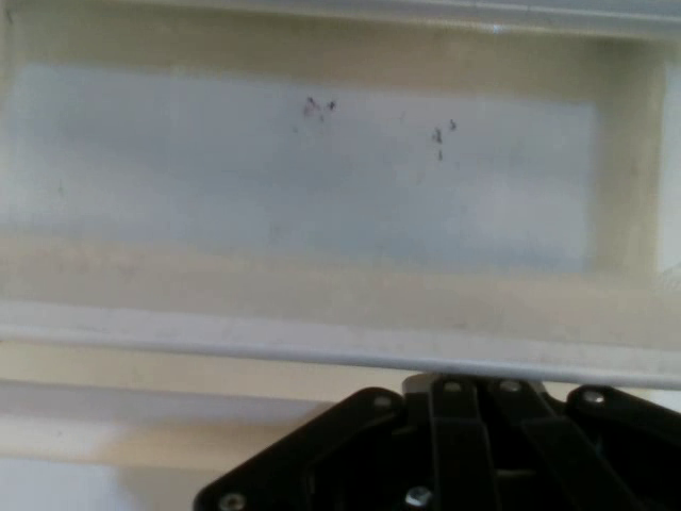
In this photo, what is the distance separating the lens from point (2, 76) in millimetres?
366

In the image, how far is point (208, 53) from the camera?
1.200 ft

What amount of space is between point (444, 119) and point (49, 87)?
0.734 feet

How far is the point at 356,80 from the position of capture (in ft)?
1.18

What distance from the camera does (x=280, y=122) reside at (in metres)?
0.36

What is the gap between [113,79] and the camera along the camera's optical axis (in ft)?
1.20

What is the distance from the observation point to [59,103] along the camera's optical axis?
14.50 inches

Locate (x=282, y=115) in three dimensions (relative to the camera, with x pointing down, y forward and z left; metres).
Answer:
(-0.078, 0.360, 0.033)

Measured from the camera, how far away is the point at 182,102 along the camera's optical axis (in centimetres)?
36.2

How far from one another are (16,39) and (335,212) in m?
0.21

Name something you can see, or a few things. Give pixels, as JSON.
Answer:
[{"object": "handle bar", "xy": [319, 341]}, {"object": "black linkage", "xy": [468, 446]}]

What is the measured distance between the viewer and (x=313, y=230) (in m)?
0.35

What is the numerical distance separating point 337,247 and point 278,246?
3.2 centimetres

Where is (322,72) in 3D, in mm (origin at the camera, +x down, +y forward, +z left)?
(-102, 362, 10)

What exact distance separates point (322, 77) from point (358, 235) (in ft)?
0.30
